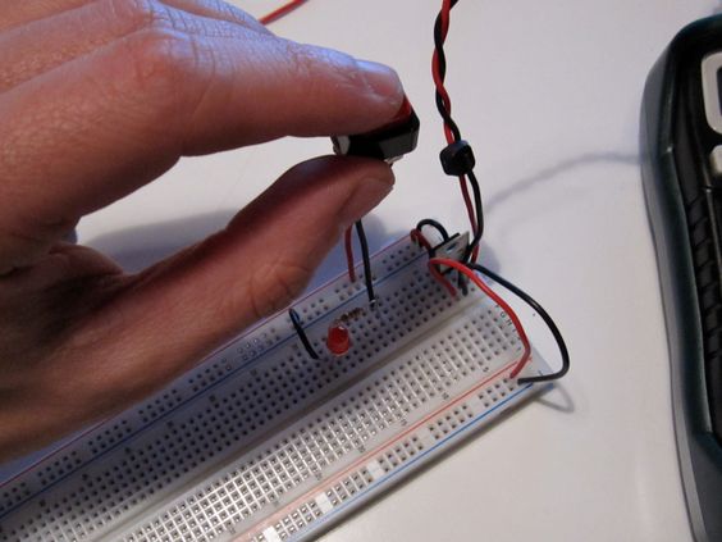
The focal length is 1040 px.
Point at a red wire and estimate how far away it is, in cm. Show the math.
Location: (493, 297)
Edges: (447, 258), (530, 356)
Apparent span = √((530 − 447)² + (356 − 258)²) = 128 px
Real span ≈ 3.7 cm
Distance from the camera = focal length × real span / apparent span = 1040 × 3.7 / 128 = 30.1 cm
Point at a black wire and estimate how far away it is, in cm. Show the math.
Location: (543, 317)
Edges: (478, 264), (563, 374)
Apparent span = √((563 − 478)² + (374 − 264)²) = 139 px
Real span ≈ 3.9 cm
Distance from the camera = focal length × real span / apparent span = 1040 × 3.9 / 139 = 29.2 cm
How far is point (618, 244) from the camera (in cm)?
32.2
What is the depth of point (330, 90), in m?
0.25
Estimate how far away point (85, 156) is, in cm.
22.9
